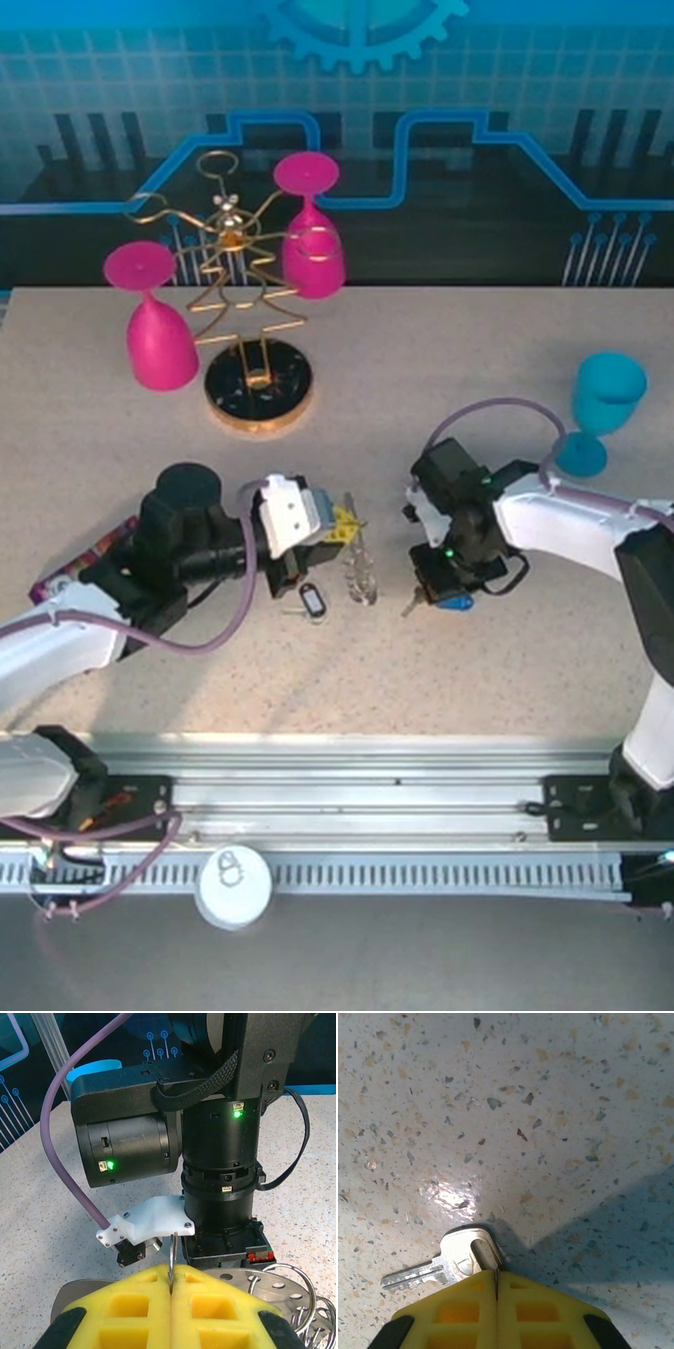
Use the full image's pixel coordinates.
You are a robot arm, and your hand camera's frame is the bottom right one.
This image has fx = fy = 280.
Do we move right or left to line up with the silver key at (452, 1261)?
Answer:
left
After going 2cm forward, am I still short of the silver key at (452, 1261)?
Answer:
no
